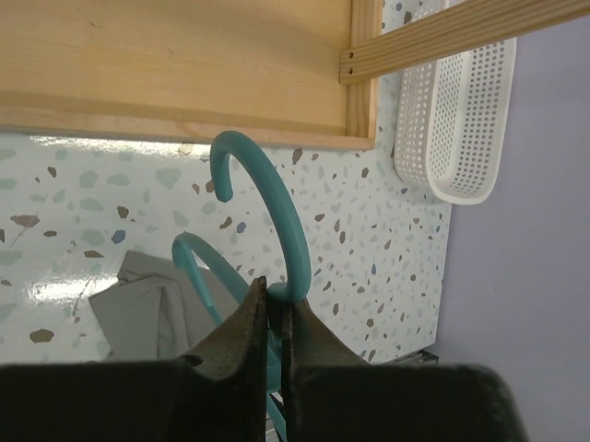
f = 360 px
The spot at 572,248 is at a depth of 23.9 in.
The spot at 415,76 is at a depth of 22.5 in.
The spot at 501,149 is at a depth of 26.7 in.
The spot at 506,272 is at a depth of 27.3 in.
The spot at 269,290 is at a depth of 5.0 in.
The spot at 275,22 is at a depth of 17.6 in.
